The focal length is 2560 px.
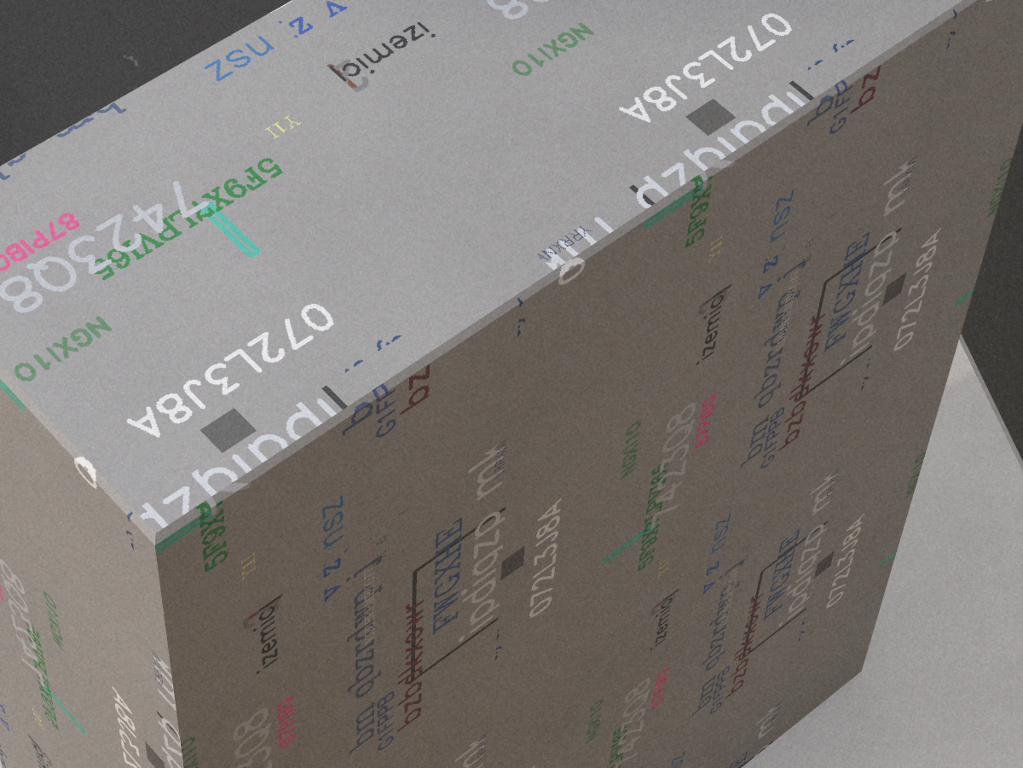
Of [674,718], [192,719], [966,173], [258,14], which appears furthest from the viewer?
[258,14]

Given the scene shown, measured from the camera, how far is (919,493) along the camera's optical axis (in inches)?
21.36

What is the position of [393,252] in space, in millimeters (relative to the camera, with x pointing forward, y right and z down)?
(314, -14, -16)

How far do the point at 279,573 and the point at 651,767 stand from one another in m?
0.165

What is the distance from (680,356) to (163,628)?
0.290ft

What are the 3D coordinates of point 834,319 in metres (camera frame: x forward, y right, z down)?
(0.384, 0.048, -0.010)

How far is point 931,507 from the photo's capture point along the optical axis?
54.1cm

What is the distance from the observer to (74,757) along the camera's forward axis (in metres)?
0.376

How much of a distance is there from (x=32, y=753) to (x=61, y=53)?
25.3 centimetres

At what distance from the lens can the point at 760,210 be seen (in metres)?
0.342

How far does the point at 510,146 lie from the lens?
32.6 cm

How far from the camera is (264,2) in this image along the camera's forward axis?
62.1cm

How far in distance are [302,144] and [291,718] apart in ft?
0.253

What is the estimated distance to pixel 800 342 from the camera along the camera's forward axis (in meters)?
0.381

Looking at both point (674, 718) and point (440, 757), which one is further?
point (674, 718)

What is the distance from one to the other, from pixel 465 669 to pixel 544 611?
0.015 m

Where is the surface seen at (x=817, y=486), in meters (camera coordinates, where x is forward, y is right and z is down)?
(0.427, 0.051, 0.017)

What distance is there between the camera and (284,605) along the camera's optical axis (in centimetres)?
32.0

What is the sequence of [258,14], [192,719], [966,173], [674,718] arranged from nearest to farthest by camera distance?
[192,719], [966,173], [674,718], [258,14]

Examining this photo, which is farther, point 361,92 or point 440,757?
point 440,757

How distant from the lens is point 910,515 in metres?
0.539

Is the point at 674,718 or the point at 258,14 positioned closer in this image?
the point at 674,718

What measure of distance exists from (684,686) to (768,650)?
0.085 ft
